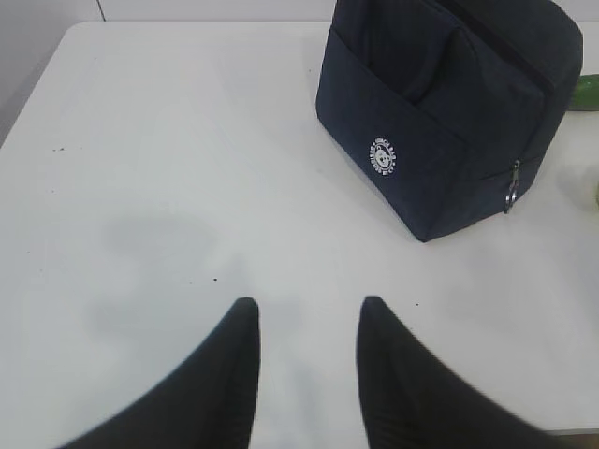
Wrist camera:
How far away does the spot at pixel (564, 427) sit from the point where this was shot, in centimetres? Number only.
33.6
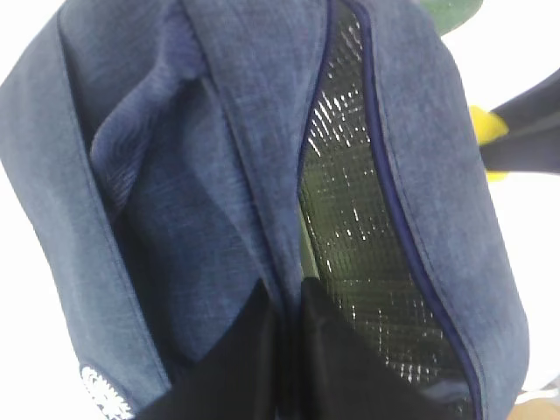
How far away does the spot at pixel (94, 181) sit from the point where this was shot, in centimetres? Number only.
11.8
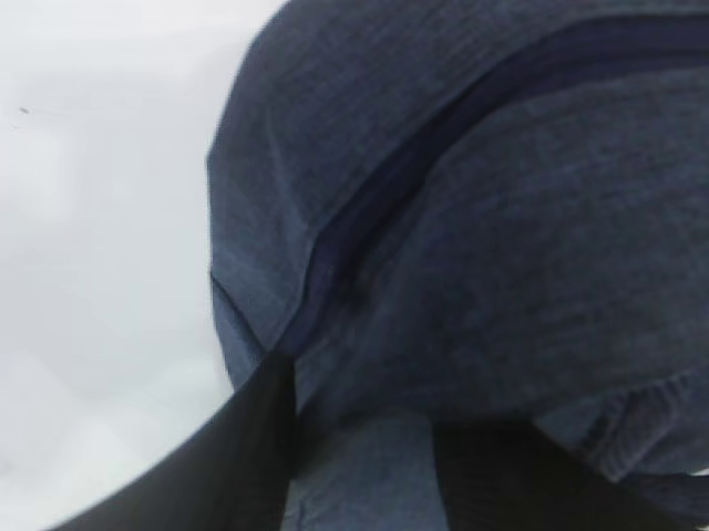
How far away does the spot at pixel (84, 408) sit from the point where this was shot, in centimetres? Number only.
25.3
